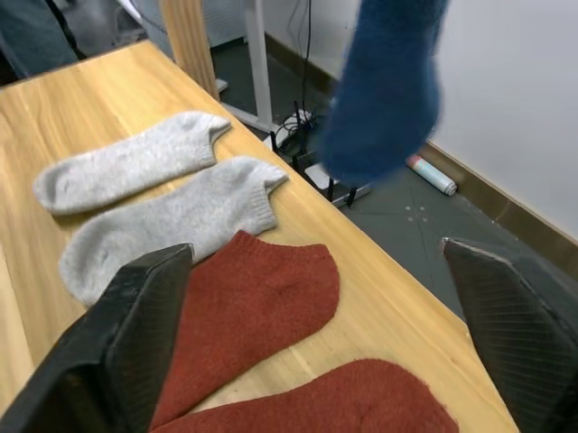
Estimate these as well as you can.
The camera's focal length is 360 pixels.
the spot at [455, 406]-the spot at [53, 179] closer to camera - the spot at [455, 406]
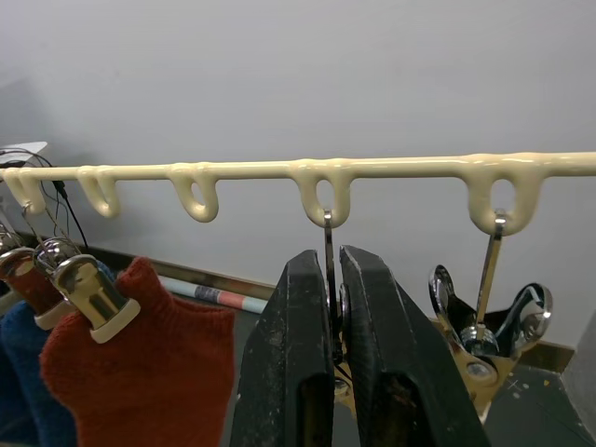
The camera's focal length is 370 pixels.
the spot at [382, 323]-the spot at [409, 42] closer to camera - the spot at [382, 323]
